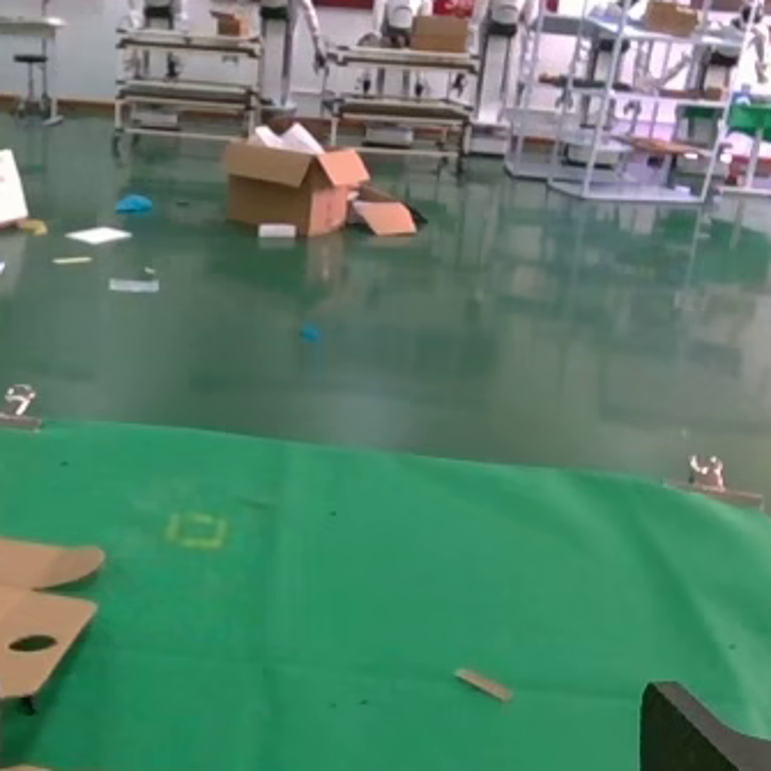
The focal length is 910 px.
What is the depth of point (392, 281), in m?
3.821
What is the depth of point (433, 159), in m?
5.997
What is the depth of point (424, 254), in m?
4.230
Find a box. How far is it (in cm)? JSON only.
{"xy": [275, 185], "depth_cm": 435.0}
